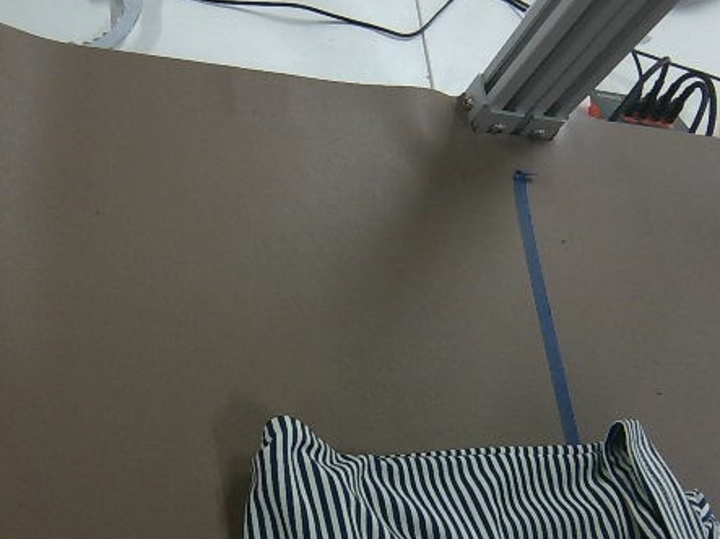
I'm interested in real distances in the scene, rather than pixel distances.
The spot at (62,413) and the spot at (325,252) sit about 0.176 m from each other.
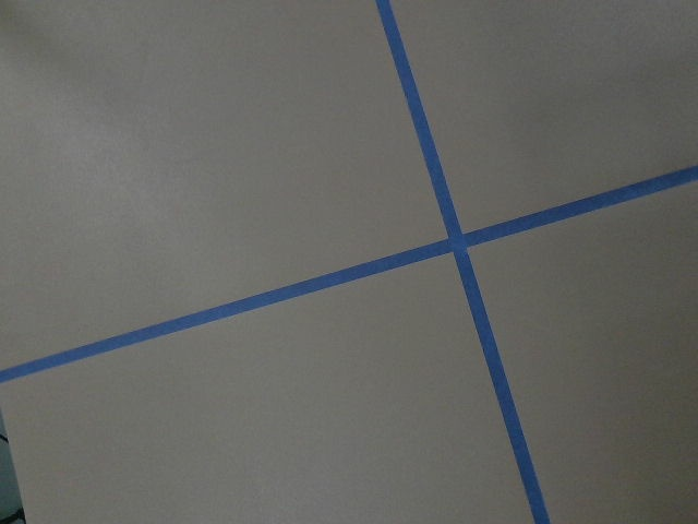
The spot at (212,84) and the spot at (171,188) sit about 0.087 m from each other.
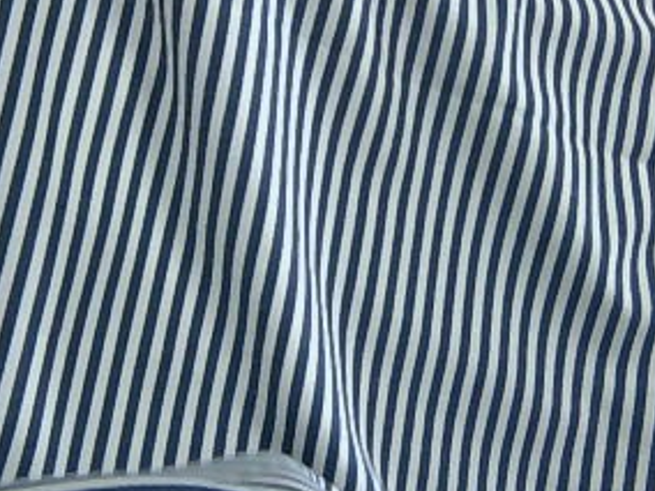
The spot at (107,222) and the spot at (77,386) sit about 0.041 m from each other.
